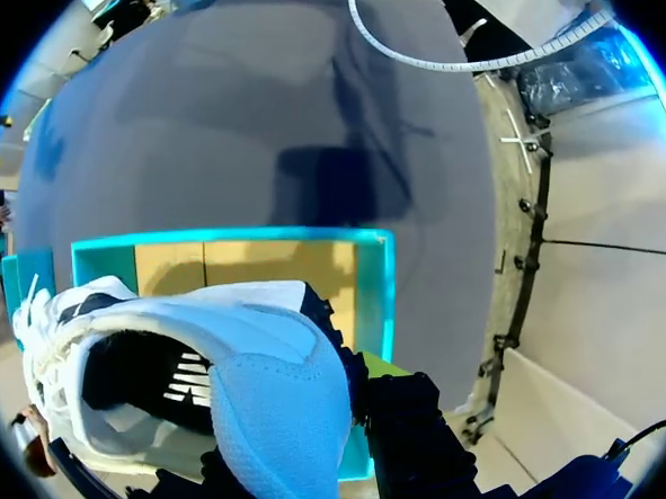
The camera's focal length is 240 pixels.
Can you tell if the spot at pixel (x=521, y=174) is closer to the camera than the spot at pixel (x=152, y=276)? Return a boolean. false
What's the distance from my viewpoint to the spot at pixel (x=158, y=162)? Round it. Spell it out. twenty-nine centimetres
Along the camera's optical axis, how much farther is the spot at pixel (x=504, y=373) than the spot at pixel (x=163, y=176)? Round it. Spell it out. seventy-seven centimetres
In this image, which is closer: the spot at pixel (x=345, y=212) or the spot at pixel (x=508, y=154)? the spot at pixel (x=345, y=212)
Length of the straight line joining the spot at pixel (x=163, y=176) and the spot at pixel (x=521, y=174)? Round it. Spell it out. one hundred seventy-four centimetres
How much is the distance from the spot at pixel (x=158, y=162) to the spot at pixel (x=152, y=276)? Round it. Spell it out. eighteen centimetres
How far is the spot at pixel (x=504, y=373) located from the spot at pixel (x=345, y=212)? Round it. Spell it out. one hundred fifty-five centimetres
